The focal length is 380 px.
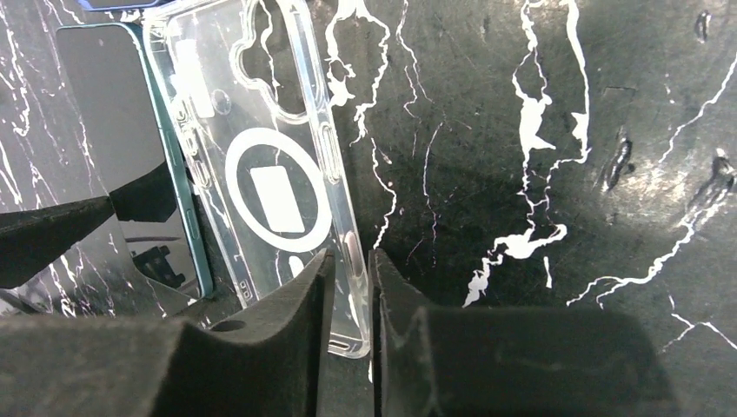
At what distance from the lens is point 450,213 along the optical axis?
13.0 cm

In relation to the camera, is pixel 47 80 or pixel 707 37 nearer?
pixel 707 37

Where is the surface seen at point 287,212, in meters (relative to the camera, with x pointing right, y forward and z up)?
(-0.036, 0.166, 0.000)

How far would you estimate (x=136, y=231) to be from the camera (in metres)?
0.240

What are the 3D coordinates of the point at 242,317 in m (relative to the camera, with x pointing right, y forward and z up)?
(-0.026, 0.079, -0.022)

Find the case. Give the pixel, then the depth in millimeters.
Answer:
(268, 175), 163 millimeters

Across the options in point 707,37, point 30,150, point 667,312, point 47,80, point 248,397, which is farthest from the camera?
point 30,150

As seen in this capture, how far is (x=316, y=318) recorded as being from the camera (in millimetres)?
93

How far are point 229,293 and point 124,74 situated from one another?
126mm

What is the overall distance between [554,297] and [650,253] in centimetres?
3.1

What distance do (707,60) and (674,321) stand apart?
7.2cm

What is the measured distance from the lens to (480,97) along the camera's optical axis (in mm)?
112

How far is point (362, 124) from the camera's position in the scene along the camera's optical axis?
134 millimetres

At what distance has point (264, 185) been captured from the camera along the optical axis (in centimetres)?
16.7

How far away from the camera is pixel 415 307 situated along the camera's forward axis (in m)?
0.083

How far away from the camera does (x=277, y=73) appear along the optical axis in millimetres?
142

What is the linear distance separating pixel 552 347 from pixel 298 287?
0.077 m

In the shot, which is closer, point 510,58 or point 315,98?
point 510,58
